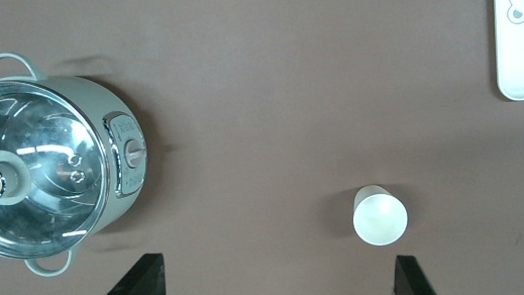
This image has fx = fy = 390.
### Should you shift left or right to be lined up with the cup? Tell me briefly.
Right.

### How far from the camera would you say the cup is? Tell me briefly.
It's about 556 mm away.

